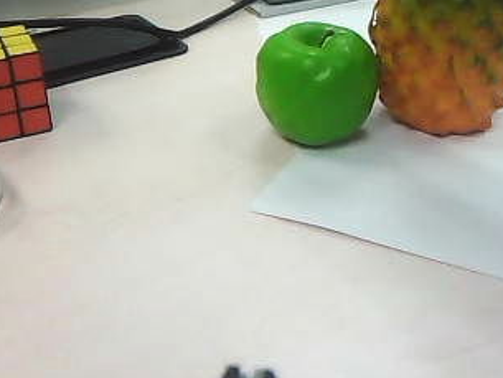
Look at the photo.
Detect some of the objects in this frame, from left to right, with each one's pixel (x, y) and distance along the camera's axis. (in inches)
1. green apple: [317, 83], 17.7 in
2. white paper sheet: [355, 15], 27.7 in

